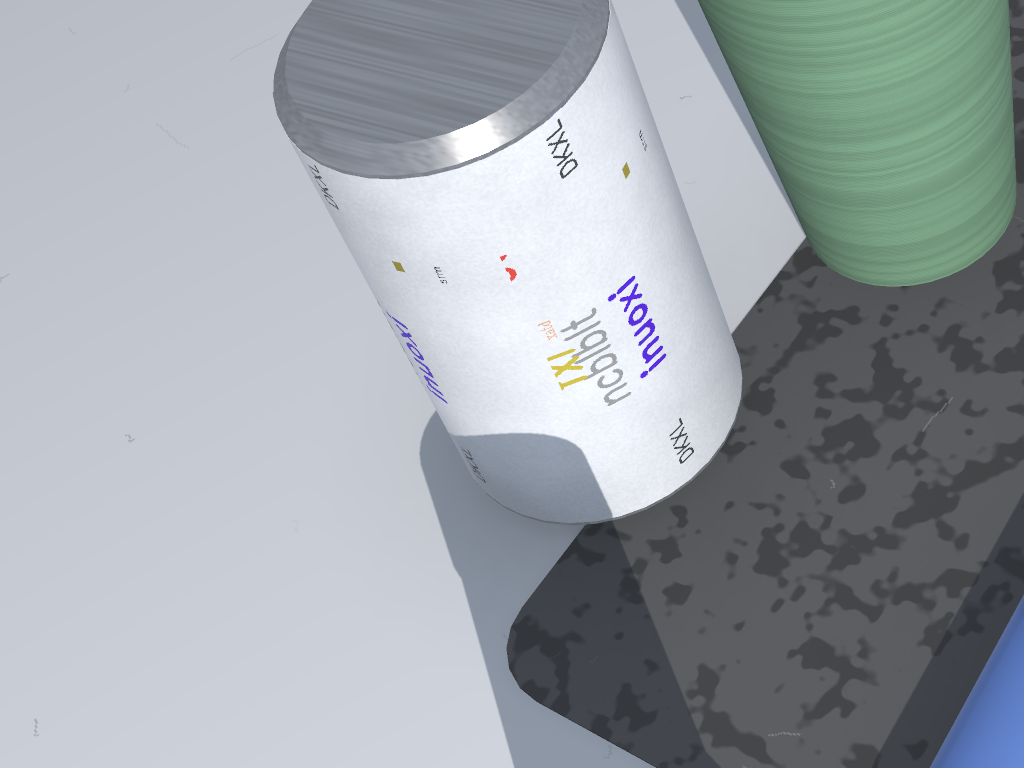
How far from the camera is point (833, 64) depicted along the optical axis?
436 mm

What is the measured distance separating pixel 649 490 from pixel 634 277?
0.060 m

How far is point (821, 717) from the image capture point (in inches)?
17.28

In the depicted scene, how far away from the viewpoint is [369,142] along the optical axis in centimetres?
39.7

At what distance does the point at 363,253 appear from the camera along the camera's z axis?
0.426 metres

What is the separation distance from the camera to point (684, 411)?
1.522 feet

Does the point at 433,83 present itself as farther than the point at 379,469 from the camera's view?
No

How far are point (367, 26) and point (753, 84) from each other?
8.7cm

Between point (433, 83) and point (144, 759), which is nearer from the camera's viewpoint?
point (433, 83)

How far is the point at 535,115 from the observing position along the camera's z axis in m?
0.393

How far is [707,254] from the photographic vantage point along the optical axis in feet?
1.714

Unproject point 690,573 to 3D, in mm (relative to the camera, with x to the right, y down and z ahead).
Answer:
(38, 40, 469)

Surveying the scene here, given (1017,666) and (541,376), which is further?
(541,376)

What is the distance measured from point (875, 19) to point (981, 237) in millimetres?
84

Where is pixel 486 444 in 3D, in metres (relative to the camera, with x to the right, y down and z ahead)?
(-0.005, 0.013, 0.465)

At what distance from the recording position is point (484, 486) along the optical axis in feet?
1.603

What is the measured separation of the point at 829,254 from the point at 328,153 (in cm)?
14.5
